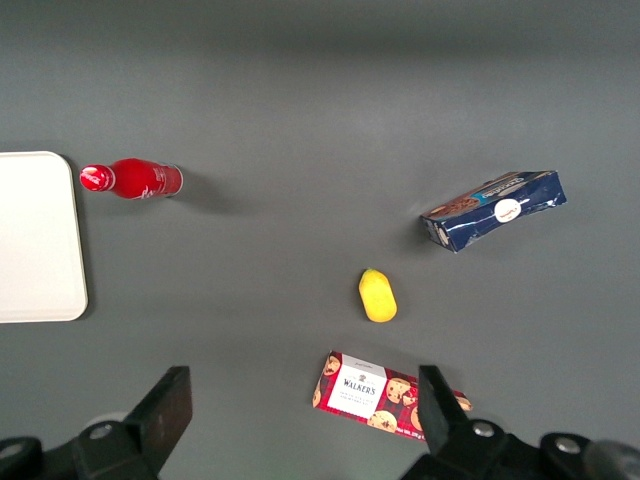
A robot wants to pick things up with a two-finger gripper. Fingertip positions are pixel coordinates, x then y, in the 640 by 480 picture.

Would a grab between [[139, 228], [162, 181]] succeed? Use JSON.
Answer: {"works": false, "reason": "misses"}

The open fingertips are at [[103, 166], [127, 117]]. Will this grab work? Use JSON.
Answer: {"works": false, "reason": "finger_hits_object"}

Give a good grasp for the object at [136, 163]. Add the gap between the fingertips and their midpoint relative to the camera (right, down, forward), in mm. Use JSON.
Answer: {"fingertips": [[118, 156], [119, 201]], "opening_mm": 48, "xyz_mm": [-219, -66, 408]}

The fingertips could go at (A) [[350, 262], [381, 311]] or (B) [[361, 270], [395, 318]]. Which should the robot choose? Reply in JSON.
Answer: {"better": "B", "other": "finger_hits_object"}

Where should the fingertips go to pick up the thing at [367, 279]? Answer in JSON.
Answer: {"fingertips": [[355, 301], [397, 289]]}

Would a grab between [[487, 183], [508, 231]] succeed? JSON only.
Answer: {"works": true}

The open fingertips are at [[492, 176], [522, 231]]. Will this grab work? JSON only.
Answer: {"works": true}

